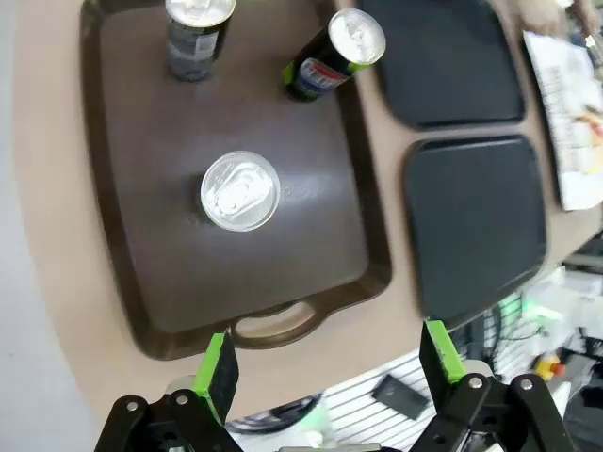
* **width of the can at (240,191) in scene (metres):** 0.05
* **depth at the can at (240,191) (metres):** 0.22
